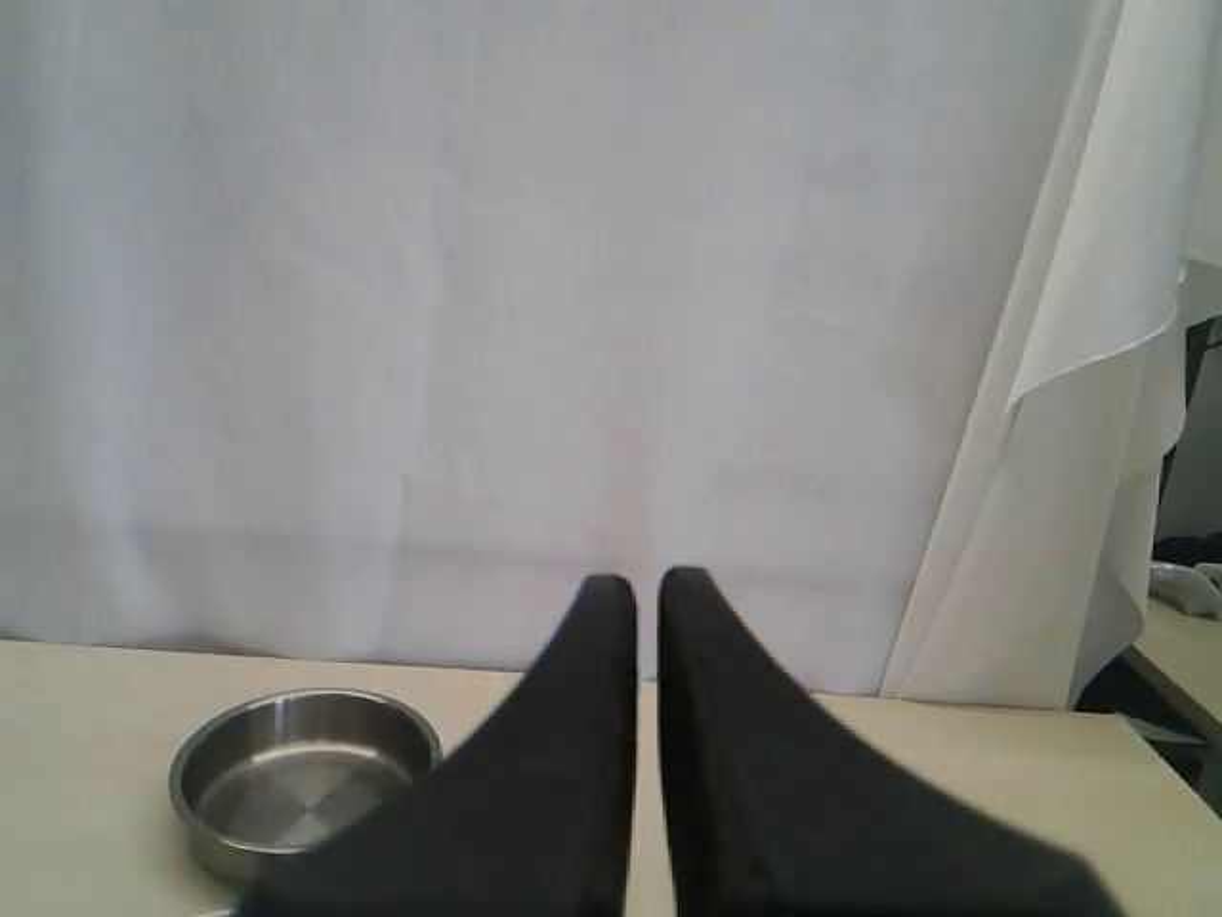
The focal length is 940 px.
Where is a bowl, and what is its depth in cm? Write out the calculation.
Position in the image: (287, 768)
Edge pixels: (186, 827), (399, 703)
Size in pixels = sqrt((399 - 186)^2 + (827 - 703)^2) = 246 px
Actual size: about 17.9 cm
Depth = focal length * actual size / size in pixels = 940 * 17.9 / 246 = 68.4 cm
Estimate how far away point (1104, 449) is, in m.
0.833
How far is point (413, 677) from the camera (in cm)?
86.2
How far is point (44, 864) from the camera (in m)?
0.604
